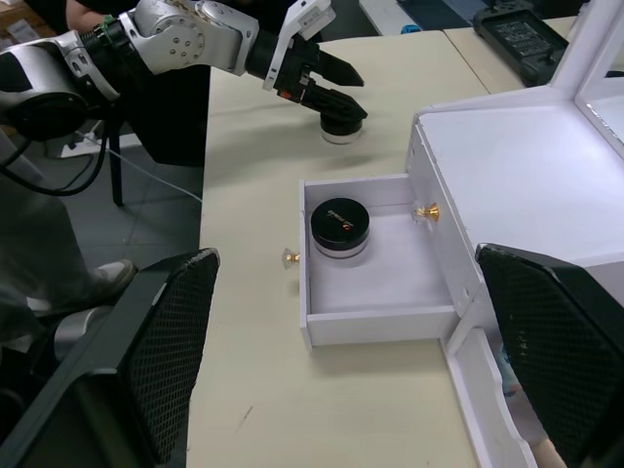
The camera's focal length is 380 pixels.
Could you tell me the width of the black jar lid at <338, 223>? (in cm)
About 5.0 cm.

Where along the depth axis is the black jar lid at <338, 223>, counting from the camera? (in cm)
Its depth is about 33.8 cm.

